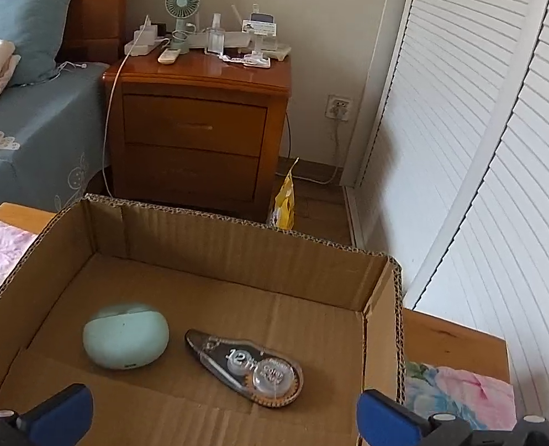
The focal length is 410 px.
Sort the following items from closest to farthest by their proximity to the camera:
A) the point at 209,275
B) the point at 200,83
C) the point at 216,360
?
the point at 216,360, the point at 209,275, the point at 200,83

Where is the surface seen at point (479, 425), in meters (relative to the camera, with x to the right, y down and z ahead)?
(0.167, 0.150, 0.267)

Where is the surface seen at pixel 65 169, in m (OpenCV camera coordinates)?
(-0.475, -0.139, 0.862)

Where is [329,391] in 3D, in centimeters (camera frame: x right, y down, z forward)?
(4.0, 11.4, 26.5)

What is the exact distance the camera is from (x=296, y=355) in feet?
0.939

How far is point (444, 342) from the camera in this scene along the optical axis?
33.6 cm

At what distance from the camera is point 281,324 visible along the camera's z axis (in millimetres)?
309

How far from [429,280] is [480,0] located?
57.6cm

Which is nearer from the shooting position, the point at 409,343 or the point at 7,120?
the point at 409,343

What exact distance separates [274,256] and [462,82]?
0.666m

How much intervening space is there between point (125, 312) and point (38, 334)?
0.073m

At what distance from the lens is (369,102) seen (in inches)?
53.90

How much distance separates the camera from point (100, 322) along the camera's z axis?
25.2 centimetres

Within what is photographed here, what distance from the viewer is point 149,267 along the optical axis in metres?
0.333

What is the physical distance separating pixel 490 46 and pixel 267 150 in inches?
24.97

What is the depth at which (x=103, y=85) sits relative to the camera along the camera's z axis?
996 mm

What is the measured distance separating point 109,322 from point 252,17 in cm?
101.6

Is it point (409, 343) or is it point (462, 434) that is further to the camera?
point (409, 343)

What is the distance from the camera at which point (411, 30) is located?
1088mm

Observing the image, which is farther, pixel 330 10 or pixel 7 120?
pixel 330 10

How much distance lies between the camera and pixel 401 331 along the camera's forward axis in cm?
24.0

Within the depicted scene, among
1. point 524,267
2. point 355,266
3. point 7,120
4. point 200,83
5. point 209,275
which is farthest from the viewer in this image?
point 200,83

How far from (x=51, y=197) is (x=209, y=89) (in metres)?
0.455
